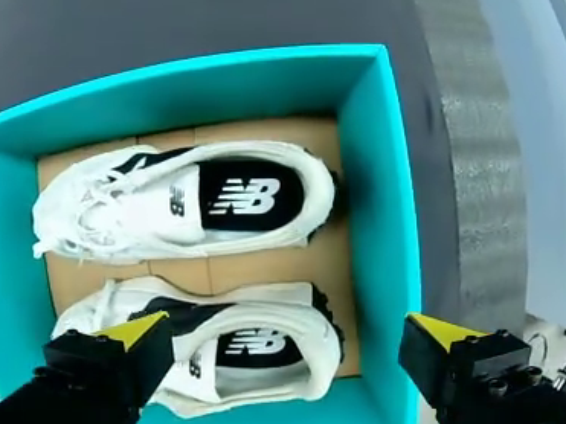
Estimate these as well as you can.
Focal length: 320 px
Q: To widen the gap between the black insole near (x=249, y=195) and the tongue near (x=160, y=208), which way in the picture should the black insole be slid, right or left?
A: right
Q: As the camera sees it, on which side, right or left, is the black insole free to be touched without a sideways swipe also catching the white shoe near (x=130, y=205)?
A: right
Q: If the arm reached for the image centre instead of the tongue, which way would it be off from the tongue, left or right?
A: right
